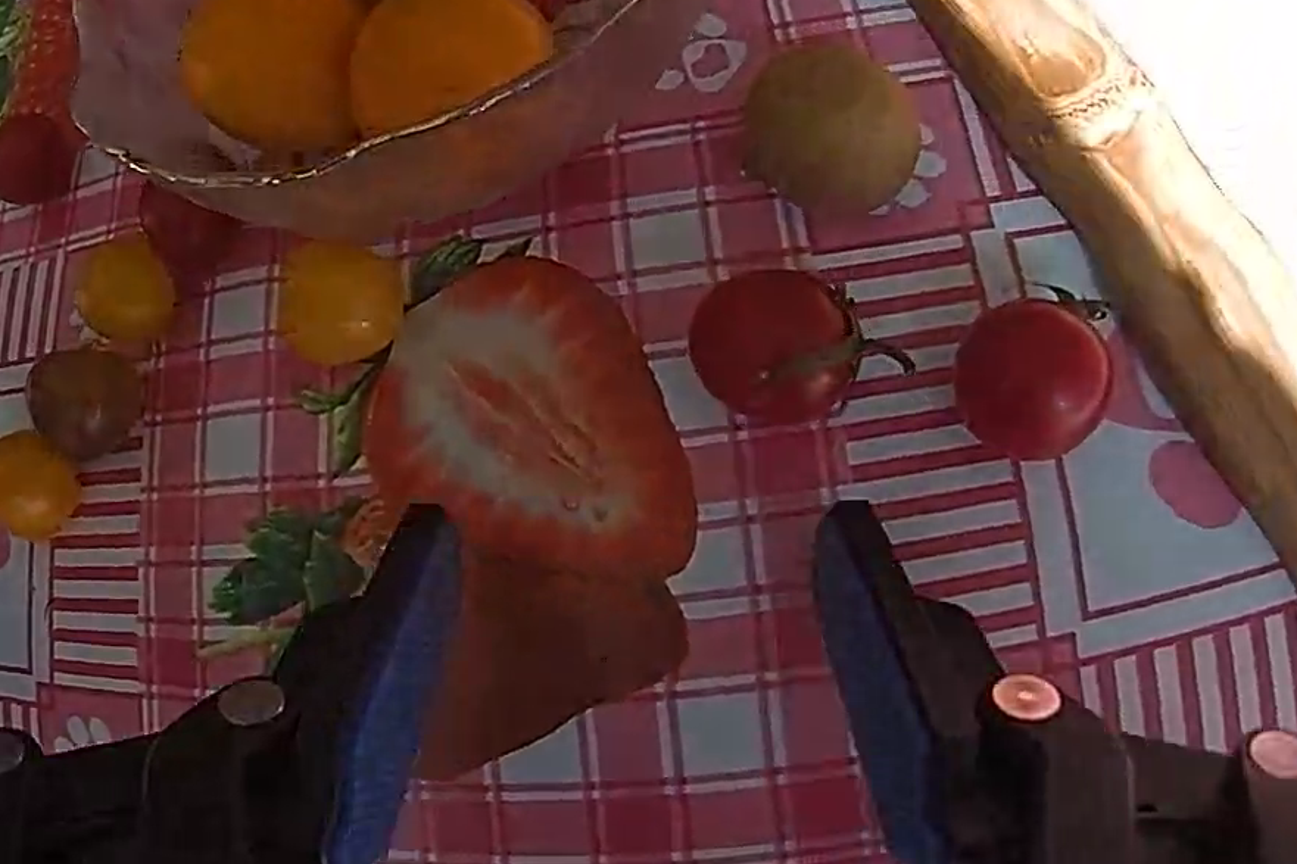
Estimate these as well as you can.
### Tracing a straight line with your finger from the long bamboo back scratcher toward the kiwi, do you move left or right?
left

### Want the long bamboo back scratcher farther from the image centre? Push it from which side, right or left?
left

